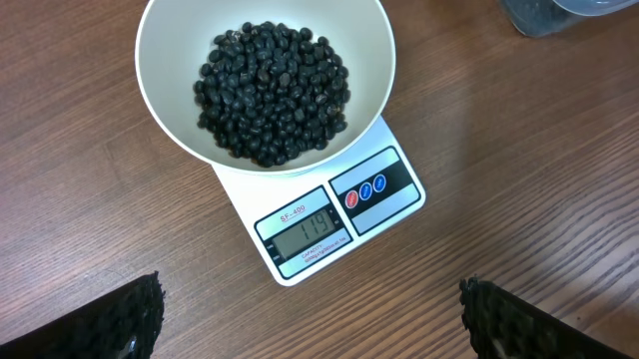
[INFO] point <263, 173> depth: 20 centimeters.
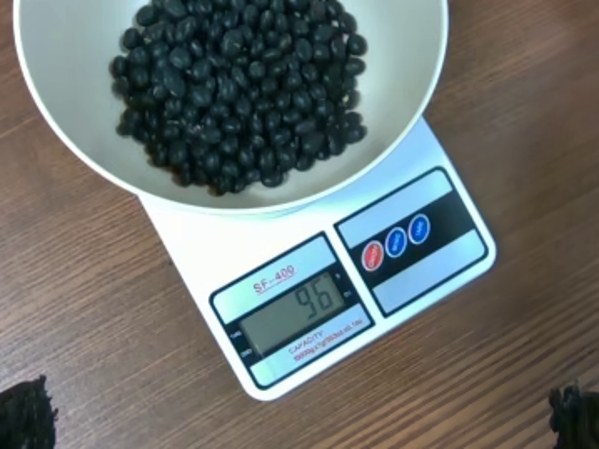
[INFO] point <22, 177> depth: 30 centimeters.
